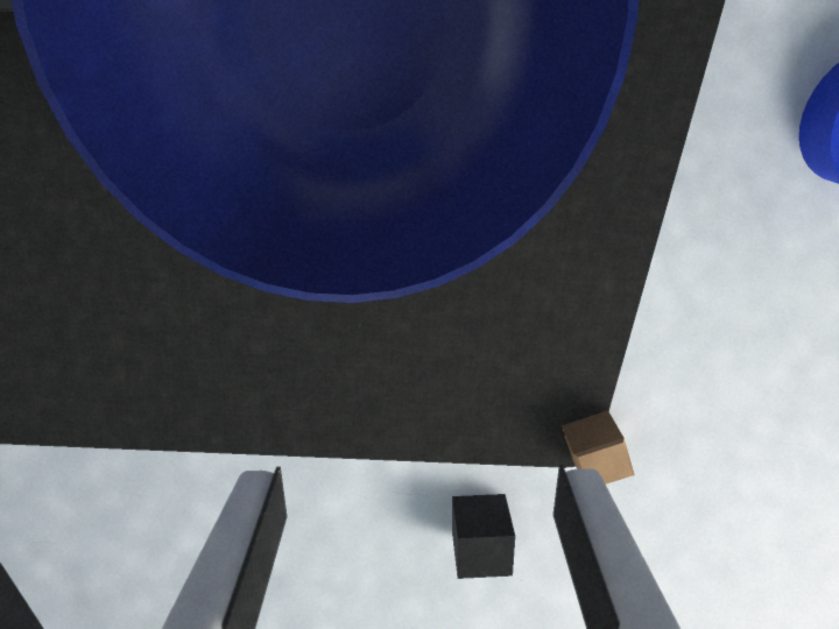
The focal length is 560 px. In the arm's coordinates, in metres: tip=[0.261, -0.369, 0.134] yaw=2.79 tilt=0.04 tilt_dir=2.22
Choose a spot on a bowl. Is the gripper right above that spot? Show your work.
Bowl: at (332, 126)
Spot straight below the gripper: (407, 269)
Error right in the picture ~ -0.028 m
Error up in the picture ~ 0.044 m
Picture right, in the arm's axes = (cos(yaw), sin(yaw)) = (cos(2.79), sin(2.79)) = (-0.939, 0.344)
Picture up, in the arm's axes = (-sin(yaw), cos(yaw)) = (-0.344, -0.939)
Move = error right * picture right + error up * picture up = -0.028 * (-0.939, 0.344) + 0.044 * (-0.344, -0.939) = (0.011, -0.051) m
Goal = tip + move = (0.261, -0.369) + (0.011, -0.051) = (0.272, -0.420) m
Distance to move = sqrt(0.011**2 + (-0.051)**2) = 0.052 m
Lined up (within 0.02 m)? 0.052 >= 0.02, so no
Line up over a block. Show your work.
Block: at (599, 446)
Spot straight below the gripper: (407, 269)
Error right in the picture ~ 0.091 m
Error up in the picture ~ -0.102 m
Picture right, in the arm's axes = (cos(yaw), sin(yaw)) = (cos(2.79), sin(2.79)) = (-0.939, 0.344)
Picture up, in the arm's axes = (-sin(yaw), cos(yaw)) = (-0.344, -0.939)
Move = error right * picture right + error up * picture up = 0.091 * (-0.939, 0.344) + (-0.102) * (-0.344, -0.939) = (-0.050, 0.127) m
Goal = tip + move = (0.261, -0.369) + (-0.050, 0.127) = (0.211, -0.242) m
Distance to move = sqrt((-0.050)**2 + 0.127**2) = 0.136 m
Lined up before moving (within 0.02 m)? 0.136 >= 0.02, so no
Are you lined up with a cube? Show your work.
Cube: at (483, 536)
Spot straight below the gripper: (407, 269)
Error right in the picture ~ 0.036 m
Error up in the picture ~ -0.154 m
Picture right, in the arm's axes = (cos(yaw), sin(yaw)) = (cos(2.79), sin(2.79)) = (-0.939, 0.344)
Picture up, in the arm's axes = (-sin(yaw), cos(yaw)) = (-0.344, -0.939)
Move = error right * picture right + error up * picture up = 0.036 * (-0.939, 0.344) + (-0.154) * (-0.344, -0.939) = (0.019, 0.157) m
Goal = tip + move = (0.261, -0.369) + (0.019, 0.157) = (0.280, -0.212) m
Distance to move = sqrt(0.019**2 + 0.157**2) = 0.158 m
Lined up (within 0.02 m)? 0.158 >= 0.02, so no
